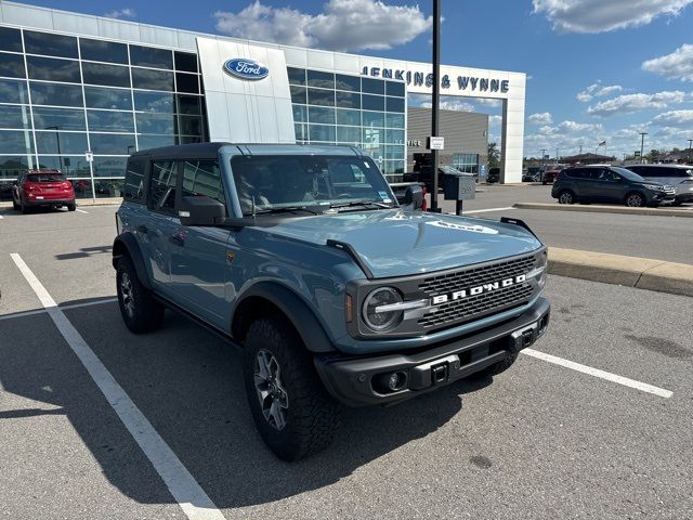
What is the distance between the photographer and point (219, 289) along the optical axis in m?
3.58

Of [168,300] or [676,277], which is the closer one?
[168,300]

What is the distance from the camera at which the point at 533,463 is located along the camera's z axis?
114 inches

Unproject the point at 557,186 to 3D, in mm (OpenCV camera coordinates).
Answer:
(9024, -3132, 21281)

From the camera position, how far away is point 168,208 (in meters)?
4.45

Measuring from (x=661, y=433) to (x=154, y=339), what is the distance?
447cm

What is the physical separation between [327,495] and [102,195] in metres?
28.0

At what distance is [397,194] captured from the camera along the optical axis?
5.14 meters

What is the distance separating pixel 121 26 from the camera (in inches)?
1032

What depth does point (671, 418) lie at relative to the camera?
3322 mm

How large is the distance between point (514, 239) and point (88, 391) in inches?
136

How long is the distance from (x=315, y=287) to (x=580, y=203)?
68.5 ft

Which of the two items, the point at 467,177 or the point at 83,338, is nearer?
the point at 83,338

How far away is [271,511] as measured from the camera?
2.55m

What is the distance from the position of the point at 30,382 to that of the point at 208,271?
1893 mm

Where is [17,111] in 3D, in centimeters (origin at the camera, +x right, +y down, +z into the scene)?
(-1602, -726, 2422)

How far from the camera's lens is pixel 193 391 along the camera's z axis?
393 centimetres

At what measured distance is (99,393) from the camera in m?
3.92

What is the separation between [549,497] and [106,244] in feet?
37.9

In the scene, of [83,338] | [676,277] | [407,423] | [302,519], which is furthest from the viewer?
[676,277]

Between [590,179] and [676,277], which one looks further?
[590,179]

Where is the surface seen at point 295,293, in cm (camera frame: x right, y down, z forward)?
(-29, 19, 280)

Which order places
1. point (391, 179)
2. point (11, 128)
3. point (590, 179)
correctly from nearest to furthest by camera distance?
point (590, 179), point (11, 128), point (391, 179)
